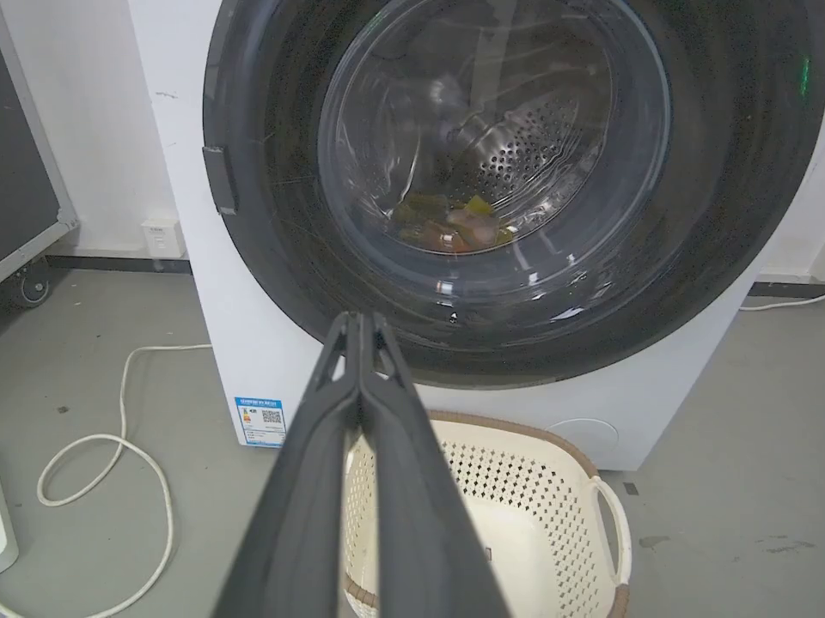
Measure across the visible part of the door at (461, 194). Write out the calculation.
True span ≈ 48.7 cm
Opposite edges: (214, 194), (794, 194)
Span in pixels = 794 - 214 = 580 px
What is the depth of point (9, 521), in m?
0.587
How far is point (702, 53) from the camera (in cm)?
29.6
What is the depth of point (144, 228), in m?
1.078
